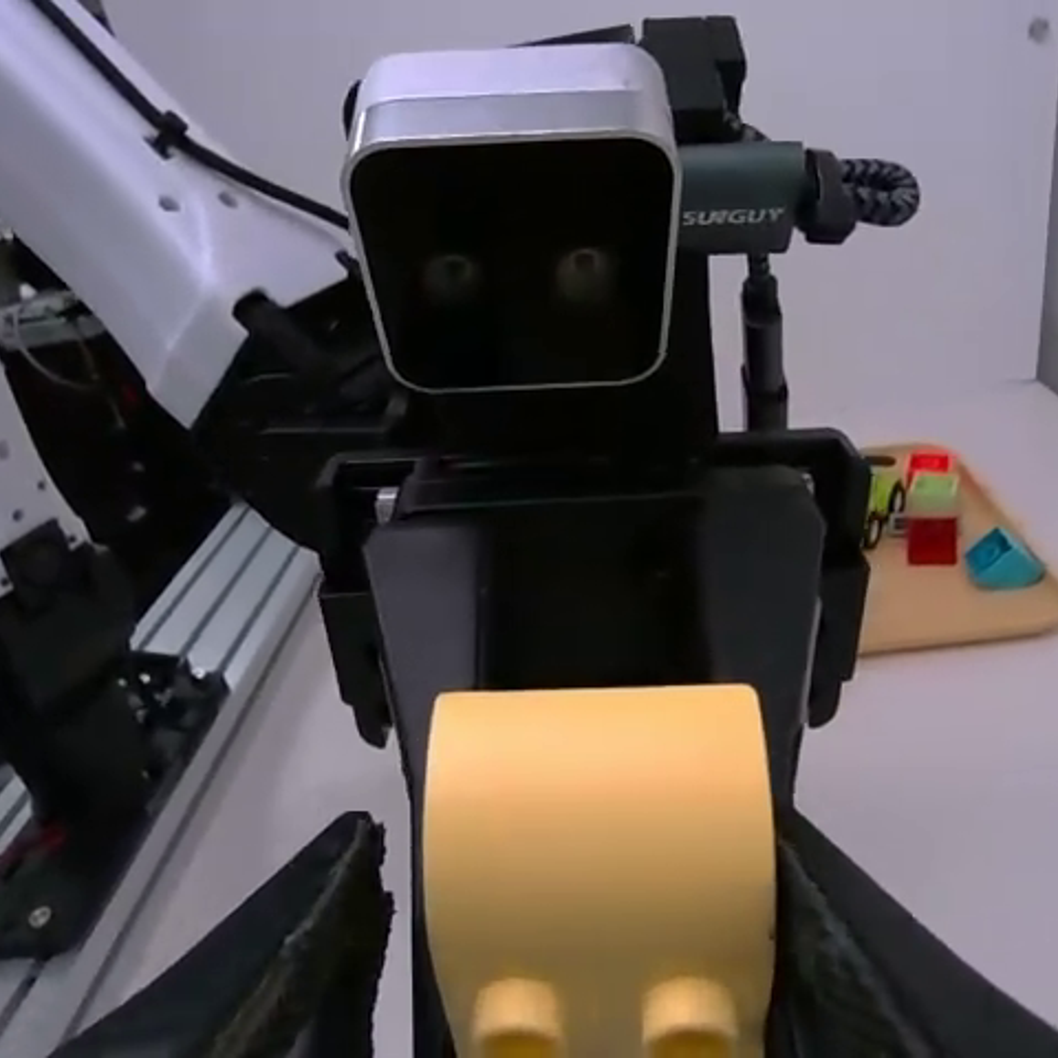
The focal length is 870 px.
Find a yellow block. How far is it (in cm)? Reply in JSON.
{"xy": [600, 827], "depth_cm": 8.0}
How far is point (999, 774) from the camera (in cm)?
44.4
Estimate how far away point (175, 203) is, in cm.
24.7
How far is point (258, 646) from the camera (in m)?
0.614
